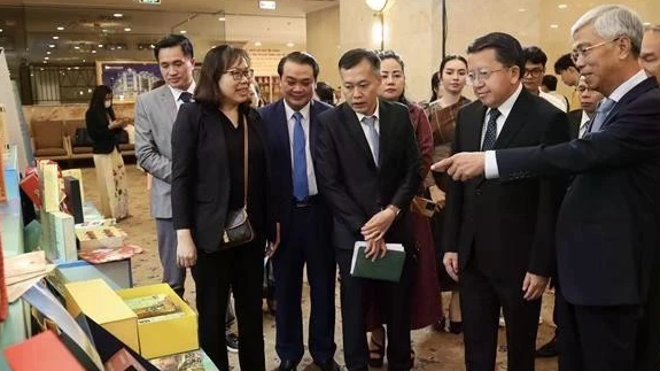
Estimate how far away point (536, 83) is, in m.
3.78
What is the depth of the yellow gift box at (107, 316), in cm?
152.2
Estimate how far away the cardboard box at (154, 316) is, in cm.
167.8
